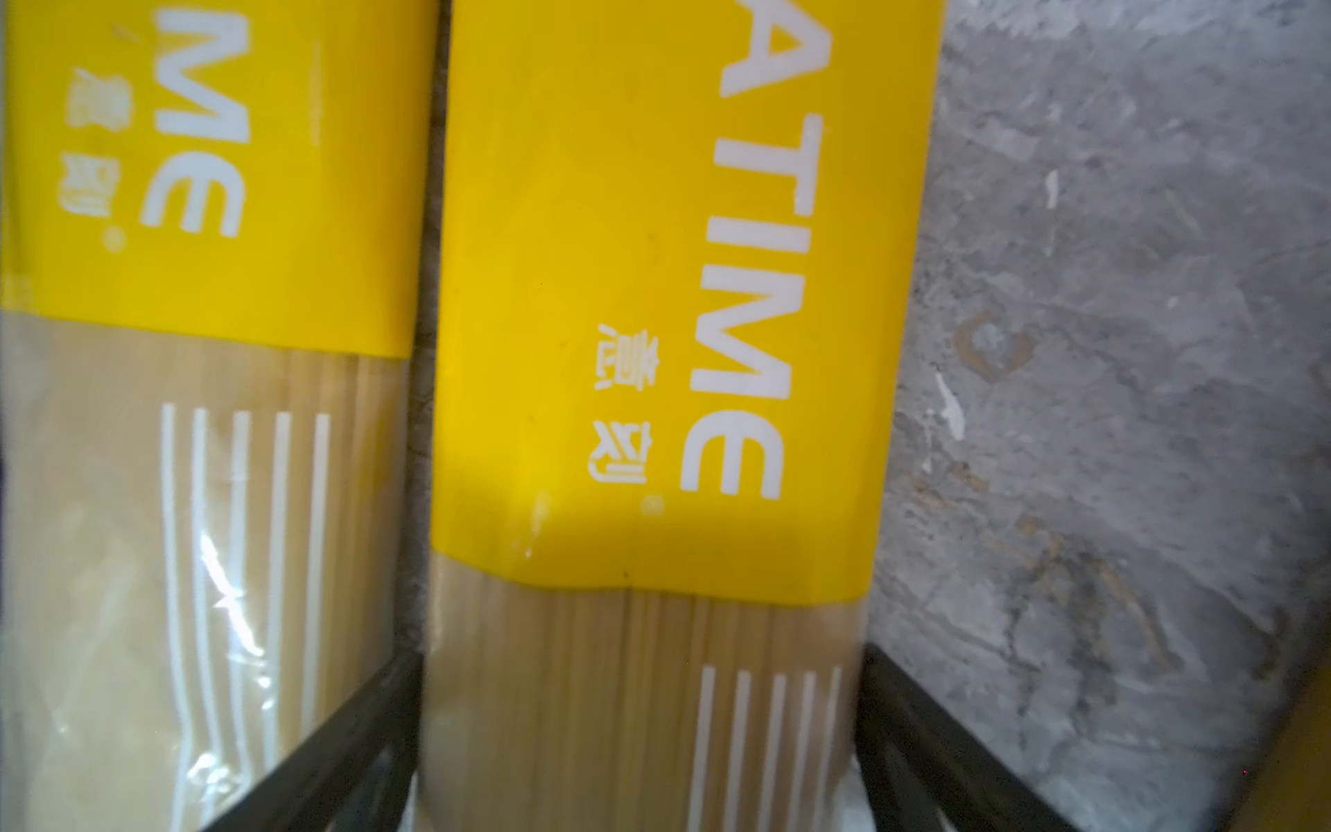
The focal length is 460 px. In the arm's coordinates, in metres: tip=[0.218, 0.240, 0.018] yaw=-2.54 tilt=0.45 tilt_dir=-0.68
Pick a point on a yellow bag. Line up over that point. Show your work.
Yellow bag: at (649, 324)
Going straight down, the gripper lands at: (628, 672)
Offset right in the picture ≈ 0.006 m
Offset up in the picture ≈ 0.062 m
Picture right, in the arm's axes = (cos(yaw), sin(yaw)) = (cos(-2.54), sin(-2.54)) = (-0.824, -0.566)
Picture up, in the arm's axes = (-sin(yaw), cos(yaw)) = (0.566, -0.824)
Move = offset right × picture right + offset up × picture up = 0.006 × (-0.824, -0.566) + 0.062 × (0.566, -0.824) = (0.030, -0.054) m
New position = tip + move = (0.218, 0.240) + (0.030, -0.054) = (0.248, 0.186) m
Distance to move = √(0.030² + (-0.054)²) = 0.062 m
Lined up already (within 0.02 m)? 0.062 ≥ 0.02, so no
